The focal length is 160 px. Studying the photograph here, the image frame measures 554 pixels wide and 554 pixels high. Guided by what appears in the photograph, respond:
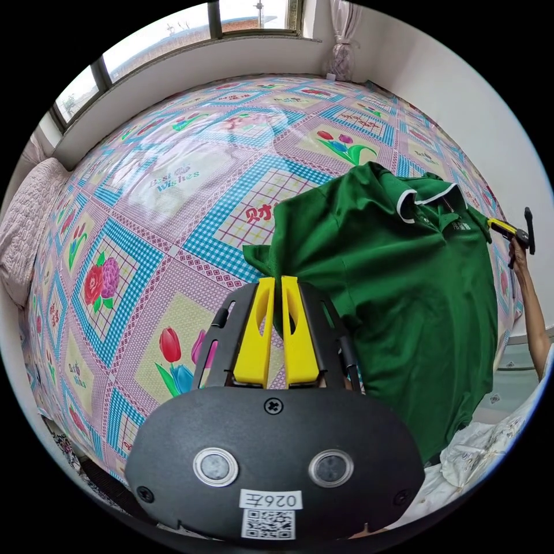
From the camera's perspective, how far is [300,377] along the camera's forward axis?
63 mm

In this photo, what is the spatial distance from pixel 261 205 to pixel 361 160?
0.294 metres

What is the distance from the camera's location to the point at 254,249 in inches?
9.39

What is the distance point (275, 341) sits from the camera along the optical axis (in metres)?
0.203

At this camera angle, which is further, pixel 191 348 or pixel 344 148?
pixel 344 148

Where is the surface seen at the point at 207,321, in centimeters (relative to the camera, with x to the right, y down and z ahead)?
(-10.3, 5.8, 21.6)

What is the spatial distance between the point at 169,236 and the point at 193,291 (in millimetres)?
121

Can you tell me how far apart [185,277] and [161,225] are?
0.436 feet

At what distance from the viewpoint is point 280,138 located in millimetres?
320

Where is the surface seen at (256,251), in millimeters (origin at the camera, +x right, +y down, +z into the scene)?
(-33, -44, 237)

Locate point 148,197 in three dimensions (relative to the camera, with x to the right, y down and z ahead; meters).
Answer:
(-0.304, -0.197, 0.275)

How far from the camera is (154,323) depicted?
21.3 cm

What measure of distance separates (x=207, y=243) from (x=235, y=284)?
0.287 ft

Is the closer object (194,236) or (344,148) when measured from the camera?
(194,236)

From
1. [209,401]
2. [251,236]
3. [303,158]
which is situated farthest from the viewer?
[303,158]

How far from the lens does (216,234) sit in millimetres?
251

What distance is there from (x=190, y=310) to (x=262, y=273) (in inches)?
4.80

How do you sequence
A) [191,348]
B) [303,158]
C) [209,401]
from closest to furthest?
[209,401]
[191,348]
[303,158]

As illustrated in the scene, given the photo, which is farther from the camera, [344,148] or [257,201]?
[344,148]

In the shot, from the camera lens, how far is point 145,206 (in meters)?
0.269

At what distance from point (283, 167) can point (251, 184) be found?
0.079 metres

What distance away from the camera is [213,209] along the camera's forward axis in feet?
0.865

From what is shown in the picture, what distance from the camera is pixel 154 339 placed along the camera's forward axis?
0.676 ft
